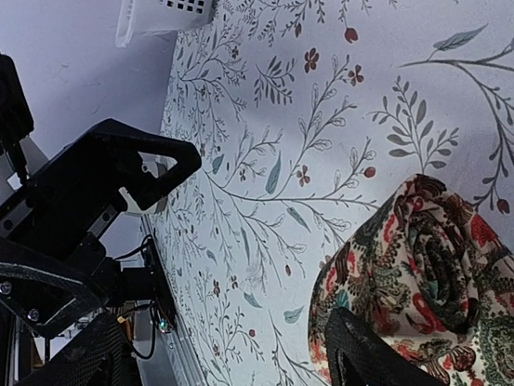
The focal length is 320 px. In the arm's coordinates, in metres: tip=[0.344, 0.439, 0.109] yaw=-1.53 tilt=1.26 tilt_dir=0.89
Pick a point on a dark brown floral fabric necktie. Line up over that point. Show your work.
Dark brown floral fabric necktie: pixel (445, 284)
Spot straight below the gripper: (326, 306)
Error right in the image: about 0.038 m
Error up in the image: about 0.006 m
Image right, in the arm's axes = (cos(yaw), sin(yaw)) = (cos(-1.53), sin(-1.53)) = (0.041, -0.999)
Image up, in the arm's axes = (-sin(yaw), cos(yaw)) = (0.999, 0.041)
Move = error right * image right + error up * image up = 0.038 * (0.041, -0.999) + 0.006 * (0.999, 0.041) = (0.008, -0.038) m
New position = tip + move = (0.344, 0.439) + (0.008, -0.038) = (0.352, 0.401) m
Length of the move = sqrt(0.008^2 + (-0.038)^2) = 0.039 m
Lined up already (within 0.02 m)? 0.039 >= 0.02, so no
